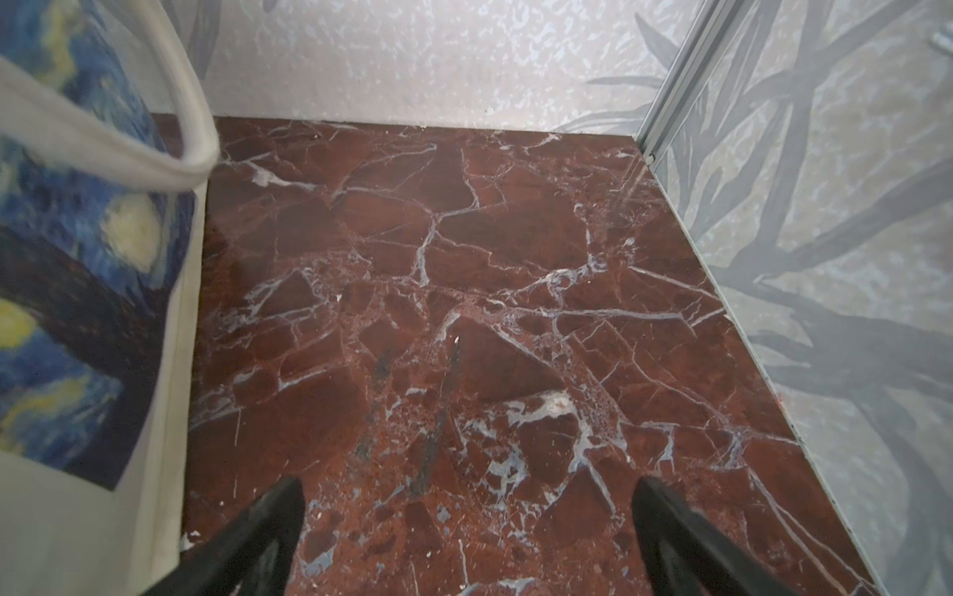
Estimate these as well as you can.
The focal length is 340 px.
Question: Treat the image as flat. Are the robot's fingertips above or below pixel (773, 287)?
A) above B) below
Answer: B)

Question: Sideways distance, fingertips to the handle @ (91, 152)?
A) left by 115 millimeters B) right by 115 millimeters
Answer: A)

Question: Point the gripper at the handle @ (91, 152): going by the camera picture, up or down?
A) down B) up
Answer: B)

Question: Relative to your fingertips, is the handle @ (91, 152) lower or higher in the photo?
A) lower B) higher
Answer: B)

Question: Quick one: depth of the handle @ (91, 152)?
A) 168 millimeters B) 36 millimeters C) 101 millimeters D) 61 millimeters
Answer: C)

